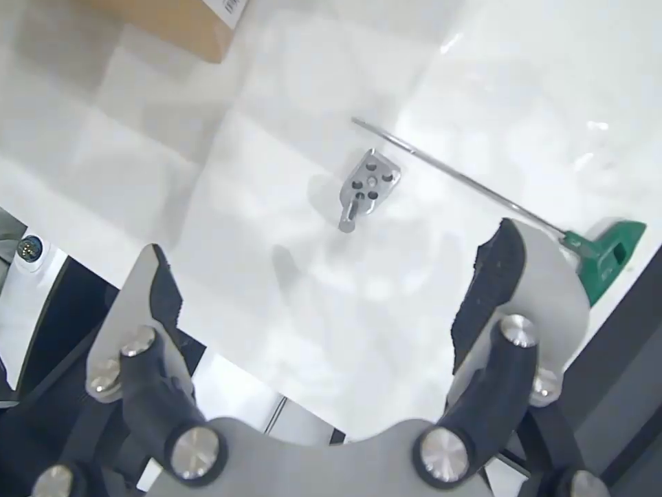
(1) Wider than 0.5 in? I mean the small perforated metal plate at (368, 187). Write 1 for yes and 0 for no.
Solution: 1
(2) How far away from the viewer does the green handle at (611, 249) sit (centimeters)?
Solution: 18.3 cm, roughly.
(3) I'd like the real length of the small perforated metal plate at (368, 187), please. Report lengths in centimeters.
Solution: That's around 5.0 cm.
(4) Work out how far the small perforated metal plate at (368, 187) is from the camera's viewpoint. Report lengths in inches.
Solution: Looks like 8.2 in.
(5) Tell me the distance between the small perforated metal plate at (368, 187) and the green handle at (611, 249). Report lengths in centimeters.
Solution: My estimate is 15.1 cm.
